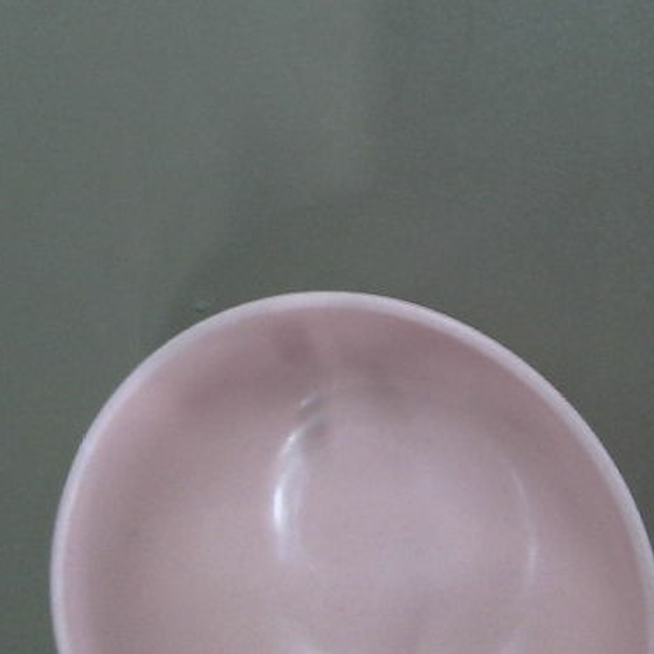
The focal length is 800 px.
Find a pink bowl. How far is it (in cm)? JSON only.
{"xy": [331, 481], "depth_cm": 22.3}
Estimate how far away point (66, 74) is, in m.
0.247
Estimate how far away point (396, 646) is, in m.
0.220
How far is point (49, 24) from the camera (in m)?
0.248
